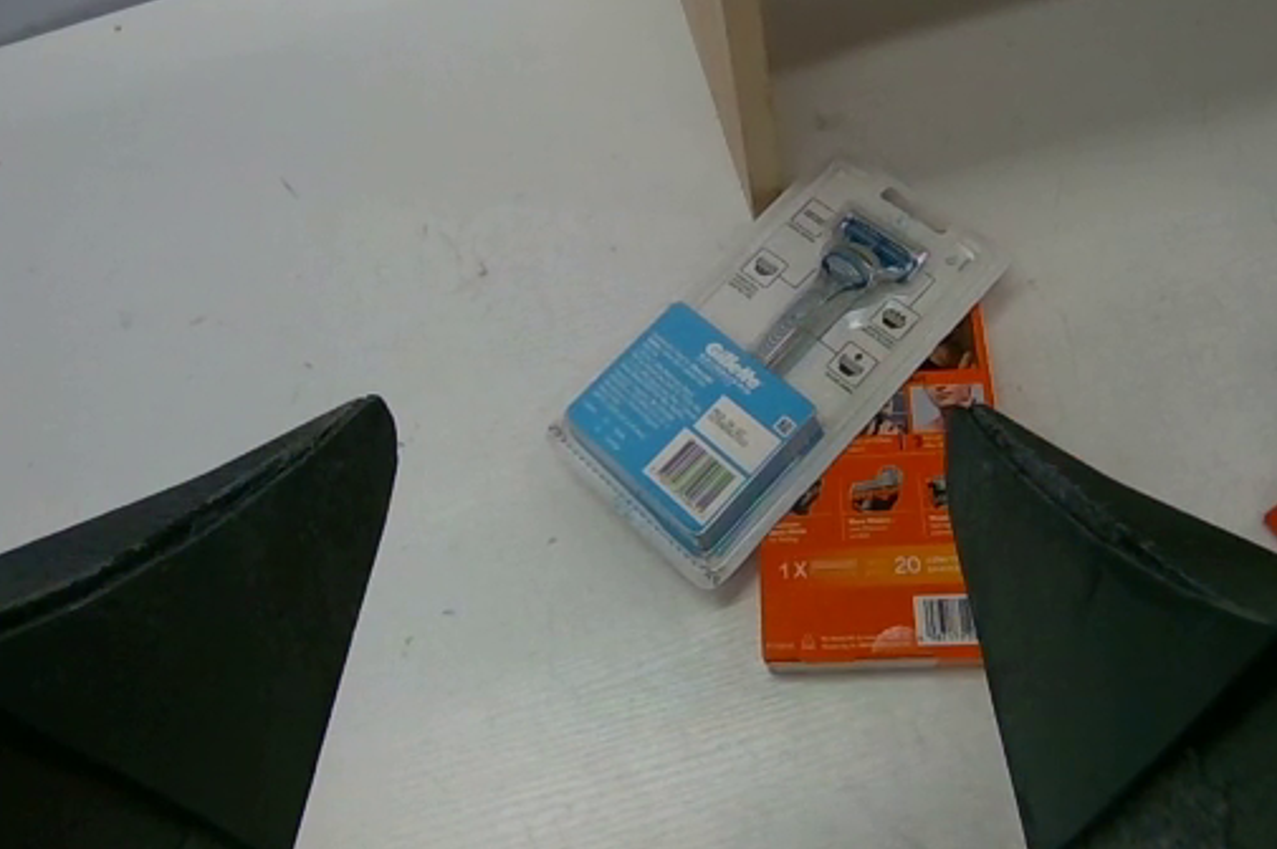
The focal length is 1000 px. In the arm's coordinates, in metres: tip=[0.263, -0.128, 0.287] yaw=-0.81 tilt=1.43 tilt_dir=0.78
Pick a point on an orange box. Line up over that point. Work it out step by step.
Orange box: at (858, 564)
Where the gripper would land: (779, 710)
Error right in the picture ≈ 0.032 m
Error up in the picture ≈ 0.048 m
Picture right, in the arm's axes = (cos(yaw), sin(yaw)) = (cos(-0.81), sin(-0.81)) = (0.689, -0.724)
Picture up, in the arm's axes = (-sin(yaw), cos(yaw)) = (0.724, 0.689)
Move = error right * picture right + error up * picture up = 0.032 * (0.689, -0.724) + 0.048 * (0.724, 0.689) = (0.057, 0.010) m
Target = tip + move = (0.263, -0.128) + (0.057, 0.010) = (0.320, -0.118) m
Length of the move = sqrt(0.057^2 + 0.010^2) = 0.058 m
Lined up already (within 0.02 m)? 0.058 >= 0.02, so no
